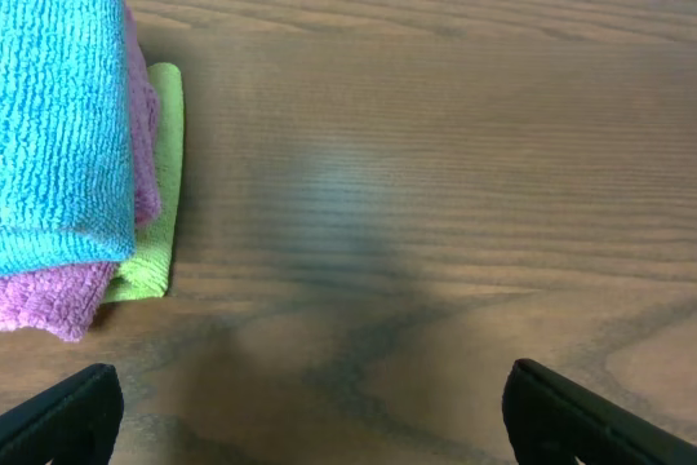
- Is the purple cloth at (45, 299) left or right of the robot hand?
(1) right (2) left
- 2
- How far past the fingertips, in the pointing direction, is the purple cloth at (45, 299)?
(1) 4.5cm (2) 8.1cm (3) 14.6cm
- 1
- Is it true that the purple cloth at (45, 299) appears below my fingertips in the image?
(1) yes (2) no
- 2
